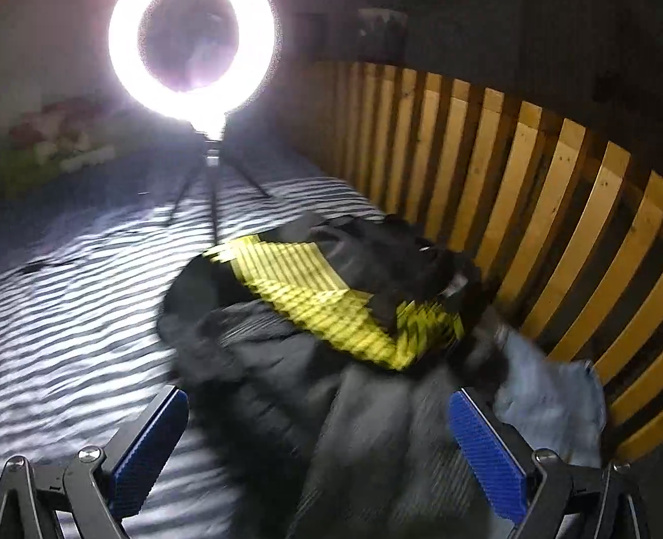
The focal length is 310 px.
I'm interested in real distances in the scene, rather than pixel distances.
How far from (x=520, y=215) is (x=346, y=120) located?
0.376 meters

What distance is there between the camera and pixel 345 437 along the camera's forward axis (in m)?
0.151

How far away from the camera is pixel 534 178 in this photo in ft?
0.920

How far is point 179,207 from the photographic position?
0.514 metres

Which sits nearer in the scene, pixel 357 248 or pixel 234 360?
pixel 234 360

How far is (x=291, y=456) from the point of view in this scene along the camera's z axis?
0.162m

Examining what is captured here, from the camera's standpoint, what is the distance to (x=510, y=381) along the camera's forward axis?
0.220 m

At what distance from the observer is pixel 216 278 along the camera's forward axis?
0.282m

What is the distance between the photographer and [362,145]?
20.73 inches

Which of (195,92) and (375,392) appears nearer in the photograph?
(375,392)

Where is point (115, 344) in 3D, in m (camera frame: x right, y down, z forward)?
(-0.245, 0.081, 0.283)

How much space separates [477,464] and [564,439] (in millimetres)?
213

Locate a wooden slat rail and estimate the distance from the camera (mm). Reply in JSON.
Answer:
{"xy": [544, 211], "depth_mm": 276}

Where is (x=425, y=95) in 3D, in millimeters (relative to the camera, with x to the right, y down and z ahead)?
(127, -235, 357)

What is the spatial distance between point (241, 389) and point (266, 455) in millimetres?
49

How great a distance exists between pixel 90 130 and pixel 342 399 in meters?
1.253

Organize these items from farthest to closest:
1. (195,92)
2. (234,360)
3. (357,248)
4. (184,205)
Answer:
(184,205), (195,92), (357,248), (234,360)

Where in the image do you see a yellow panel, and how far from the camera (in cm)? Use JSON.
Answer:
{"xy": [316, 297], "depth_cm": 23.7}

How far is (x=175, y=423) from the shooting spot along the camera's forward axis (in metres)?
0.086
